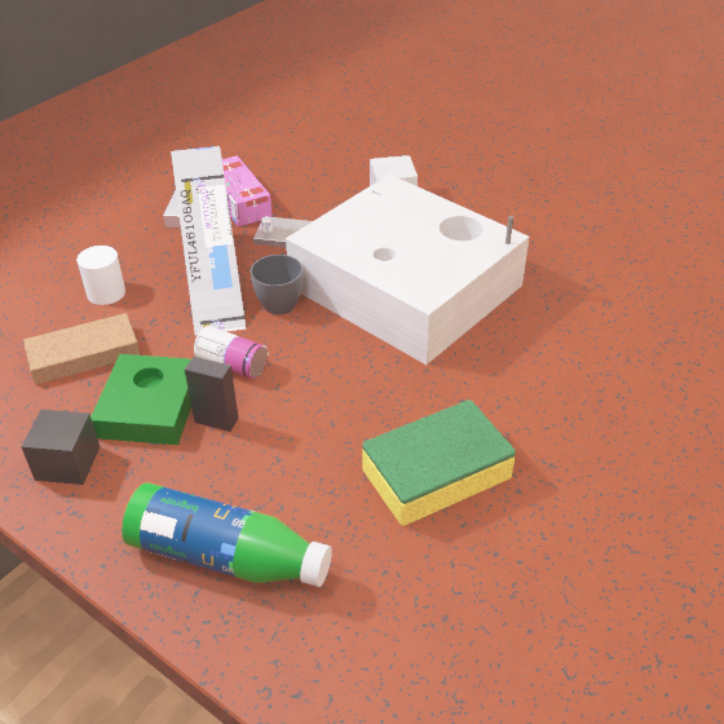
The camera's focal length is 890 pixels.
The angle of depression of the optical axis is 43°.
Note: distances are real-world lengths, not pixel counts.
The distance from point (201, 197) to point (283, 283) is 122 millimeters.
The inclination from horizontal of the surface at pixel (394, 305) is 89°.
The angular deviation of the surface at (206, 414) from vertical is 0°.
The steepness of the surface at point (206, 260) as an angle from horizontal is 34°.
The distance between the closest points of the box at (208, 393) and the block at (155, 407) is 8 millimeters.
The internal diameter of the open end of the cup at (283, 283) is 49 millimeters.
